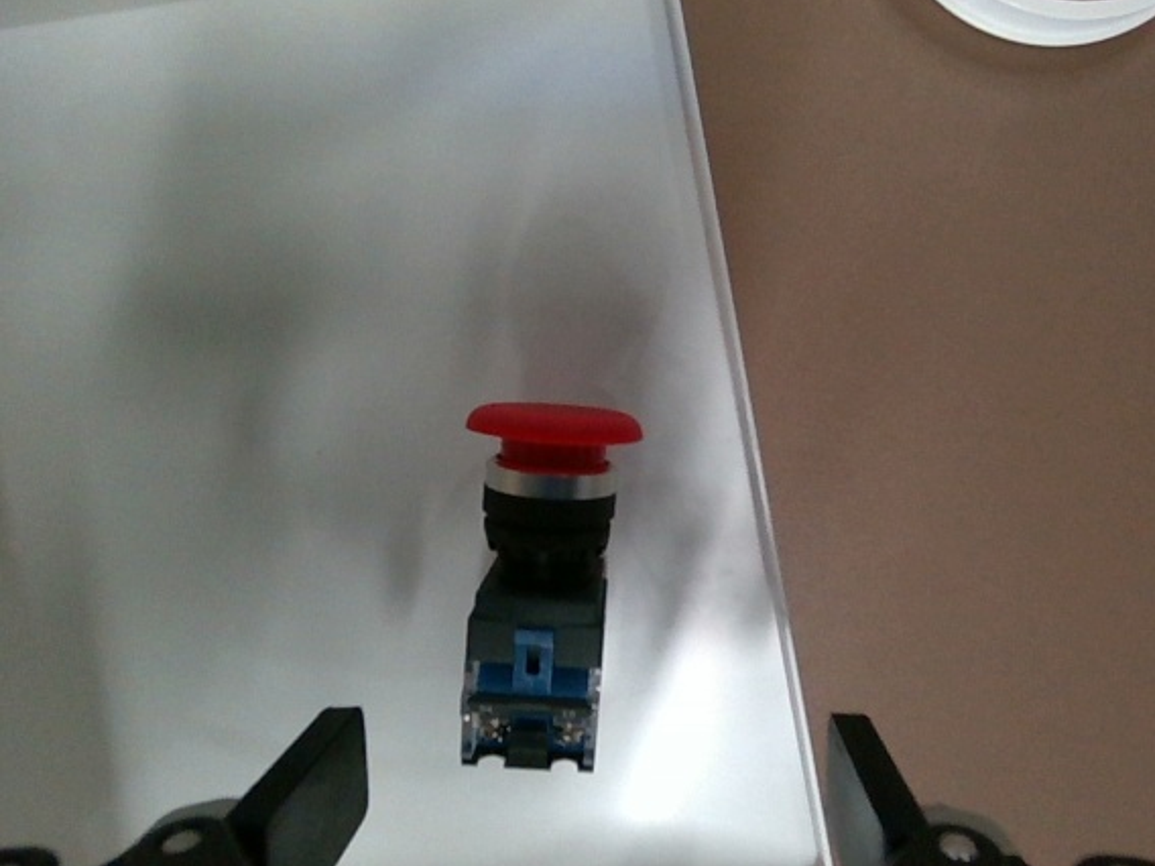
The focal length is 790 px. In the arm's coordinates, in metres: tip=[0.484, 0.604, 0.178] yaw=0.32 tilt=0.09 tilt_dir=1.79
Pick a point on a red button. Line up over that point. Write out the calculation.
Red button: at (550, 566)
Going straight down, the gripper lands at: (605, 716)
Error right in the image ≈ -0.011 m
Error up in the image ≈ 0.033 m
Image right, in the arm's axes = (cos(yaw), sin(yaw)) = (cos(0.32), sin(0.32)) = (0.949, 0.315)
Image up, in the arm's axes = (-sin(yaw), cos(yaw)) = (-0.315, 0.949)
Move = error right × image right + error up × image up = -0.011 × (0.949, 0.315) + 0.033 × (-0.315, 0.949) = (-0.021, 0.028) m
Goal = tip + move = (0.484, 0.604) + (-0.021, 0.028) = (0.463, 0.632) m
Length of the move = √((-0.021)² + 0.028²) = 0.035 m
Already lined up (within 0.02 m)? 0.035 ≥ 0.02, so no
